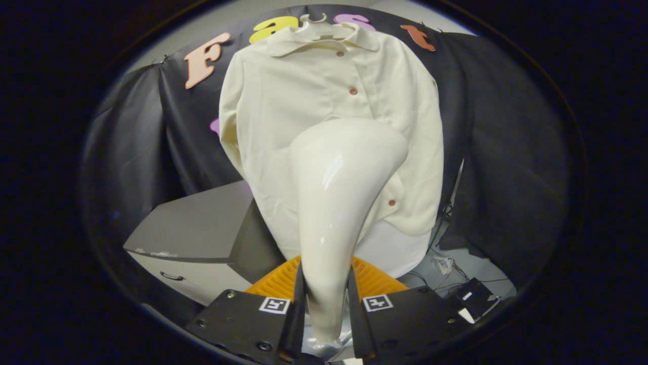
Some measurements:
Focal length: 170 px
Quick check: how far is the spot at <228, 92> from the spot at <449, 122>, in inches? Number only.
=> 35.3
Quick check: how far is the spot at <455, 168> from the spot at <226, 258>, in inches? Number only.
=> 42.4
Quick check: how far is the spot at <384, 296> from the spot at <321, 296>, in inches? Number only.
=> 2.3
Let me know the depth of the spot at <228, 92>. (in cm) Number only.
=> 17.5
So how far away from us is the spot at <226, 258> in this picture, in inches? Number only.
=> 7.2
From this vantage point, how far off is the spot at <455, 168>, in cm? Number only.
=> 74.7
